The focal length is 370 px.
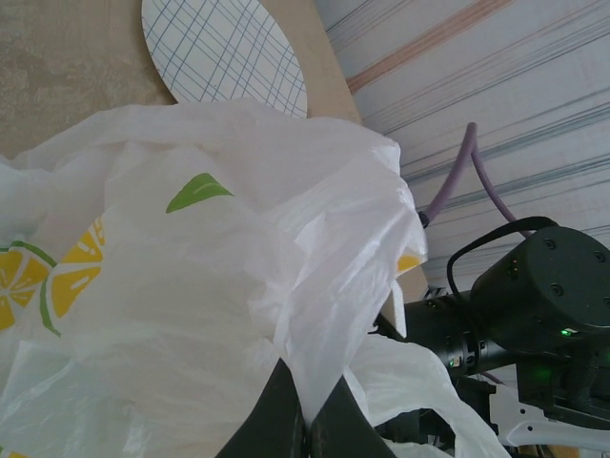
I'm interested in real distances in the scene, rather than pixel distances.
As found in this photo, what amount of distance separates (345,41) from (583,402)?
0.70 m

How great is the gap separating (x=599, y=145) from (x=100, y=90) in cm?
68.8

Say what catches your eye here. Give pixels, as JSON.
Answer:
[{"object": "plastic bag", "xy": [219, 286]}]

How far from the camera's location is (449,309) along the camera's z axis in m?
0.25

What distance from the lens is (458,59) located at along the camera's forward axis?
63.5cm

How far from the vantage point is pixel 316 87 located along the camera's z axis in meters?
0.62

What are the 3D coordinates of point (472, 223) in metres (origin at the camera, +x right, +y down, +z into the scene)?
(0.334, -0.005, 0.723)

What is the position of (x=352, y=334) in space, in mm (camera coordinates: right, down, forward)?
(12, 25, 87)

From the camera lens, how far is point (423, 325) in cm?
23.6

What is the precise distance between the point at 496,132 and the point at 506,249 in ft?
0.73

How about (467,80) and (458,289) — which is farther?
(458,289)

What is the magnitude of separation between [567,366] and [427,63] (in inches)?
22.99

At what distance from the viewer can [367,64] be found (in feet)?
2.38

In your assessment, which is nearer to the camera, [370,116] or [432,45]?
[432,45]

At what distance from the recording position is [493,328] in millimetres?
229

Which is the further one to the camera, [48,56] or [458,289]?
[458,289]

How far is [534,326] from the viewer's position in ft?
0.67

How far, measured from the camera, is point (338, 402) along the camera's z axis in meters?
0.07
